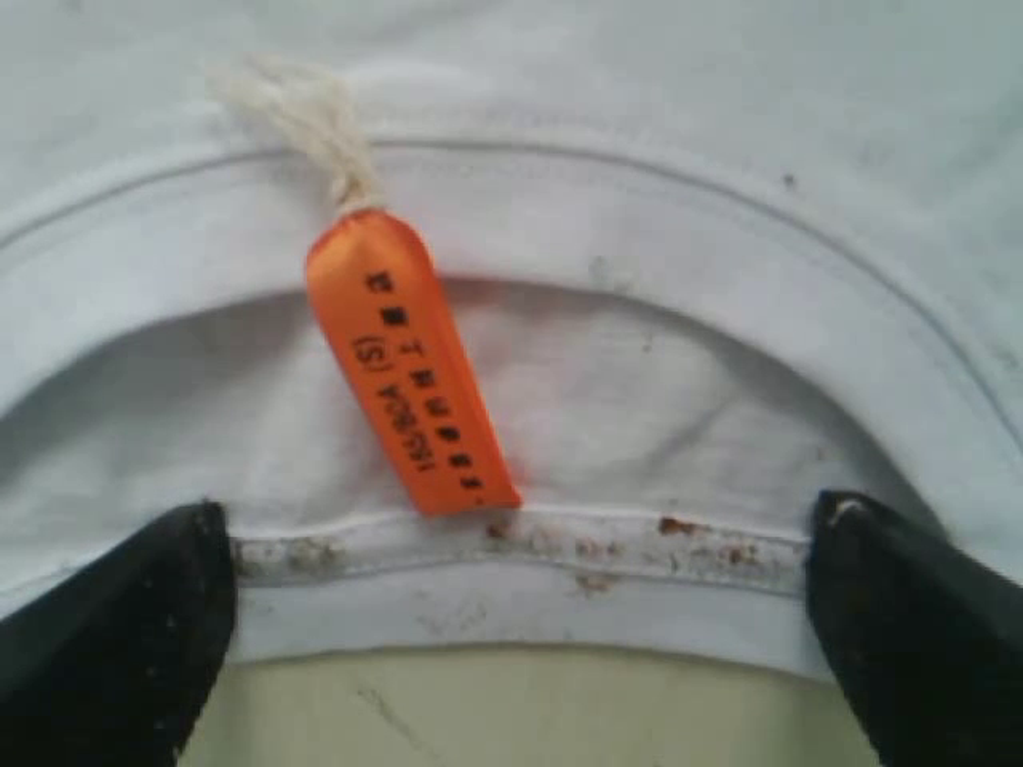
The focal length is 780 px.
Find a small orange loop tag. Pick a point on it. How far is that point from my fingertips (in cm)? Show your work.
Where the fingertips would meet: at (519, 557), depth ≈ 12.0 cm
Small orange loop tag: at (378, 302), depth ≈ 9.2 cm
Ahead = object depth - fingertip depth = 9.2 - 12.0 = -2.8 cm
Right of the fingertips ≈ -1.7 cm
Down from the fingertips ≈ -3.7 cm
Total distance = sqrt(ahead^2 + right^2 + down^2) = sqrt((-2.8)^2 + (-1.7)^2 + (-3.7)^2) = 4.9 cm
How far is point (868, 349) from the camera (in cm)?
11.0
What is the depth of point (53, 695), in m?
0.08
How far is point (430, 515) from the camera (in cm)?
11.1
